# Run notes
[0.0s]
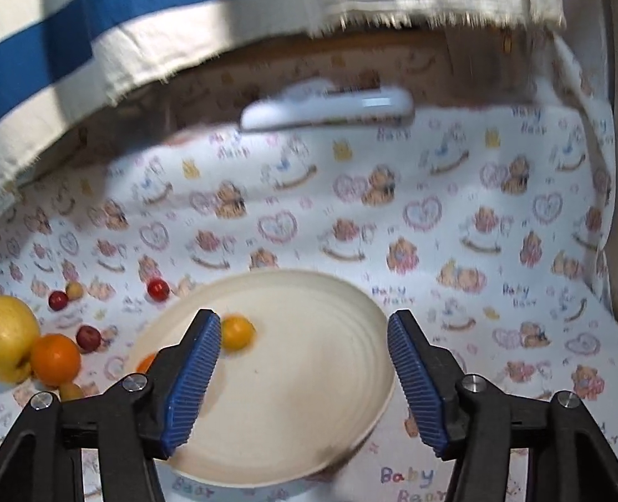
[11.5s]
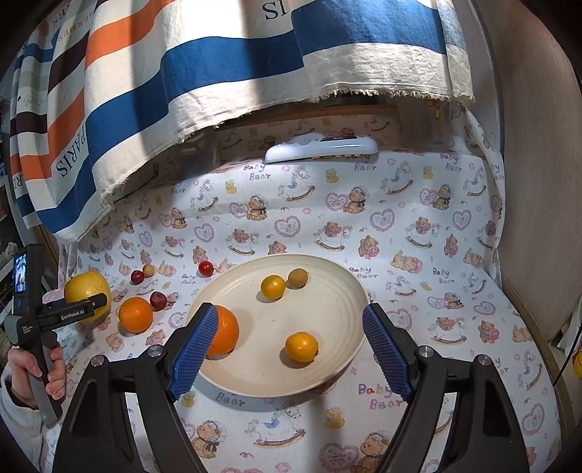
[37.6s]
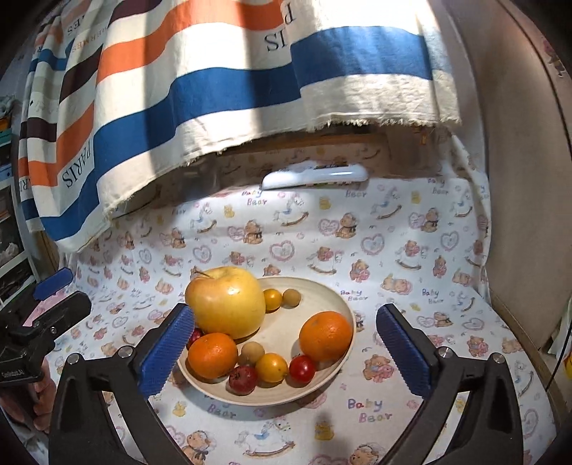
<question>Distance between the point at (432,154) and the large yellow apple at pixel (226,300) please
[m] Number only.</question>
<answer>0.328</answer>
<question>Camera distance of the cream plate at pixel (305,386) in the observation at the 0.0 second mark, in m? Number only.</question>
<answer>0.220</answer>
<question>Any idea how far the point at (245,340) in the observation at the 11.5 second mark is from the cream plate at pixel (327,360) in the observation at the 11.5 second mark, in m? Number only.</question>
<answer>0.087</answer>
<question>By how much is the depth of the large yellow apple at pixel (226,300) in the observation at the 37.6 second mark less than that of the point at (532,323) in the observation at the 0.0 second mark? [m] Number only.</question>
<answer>0.053</answer>
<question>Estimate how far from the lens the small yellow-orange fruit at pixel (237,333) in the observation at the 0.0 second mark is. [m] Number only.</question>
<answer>0.248</answer>
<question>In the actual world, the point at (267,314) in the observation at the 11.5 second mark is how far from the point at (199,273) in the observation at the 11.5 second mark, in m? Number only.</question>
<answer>0.162</answer>
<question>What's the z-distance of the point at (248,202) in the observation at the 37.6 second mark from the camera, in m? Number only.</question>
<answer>0.296</answer>
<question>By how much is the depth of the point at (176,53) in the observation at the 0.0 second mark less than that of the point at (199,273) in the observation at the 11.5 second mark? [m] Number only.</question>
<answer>0.141</answer>
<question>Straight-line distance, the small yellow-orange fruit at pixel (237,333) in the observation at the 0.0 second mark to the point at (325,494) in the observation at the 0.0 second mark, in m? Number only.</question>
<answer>0.134</answer>
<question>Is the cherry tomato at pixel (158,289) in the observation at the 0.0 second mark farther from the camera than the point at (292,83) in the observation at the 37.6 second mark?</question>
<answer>yes</answer>
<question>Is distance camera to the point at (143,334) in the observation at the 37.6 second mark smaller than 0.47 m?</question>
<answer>yes</answer>
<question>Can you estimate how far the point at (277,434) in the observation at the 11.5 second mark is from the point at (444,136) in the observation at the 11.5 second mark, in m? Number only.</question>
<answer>0.383</answer>
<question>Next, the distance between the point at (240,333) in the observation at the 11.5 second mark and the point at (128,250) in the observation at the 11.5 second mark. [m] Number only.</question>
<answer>0.326</answer>
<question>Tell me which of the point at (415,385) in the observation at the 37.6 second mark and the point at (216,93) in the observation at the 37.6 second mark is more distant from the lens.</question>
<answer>point at (216,93) in the observation at the 37.6 second mark</answer>
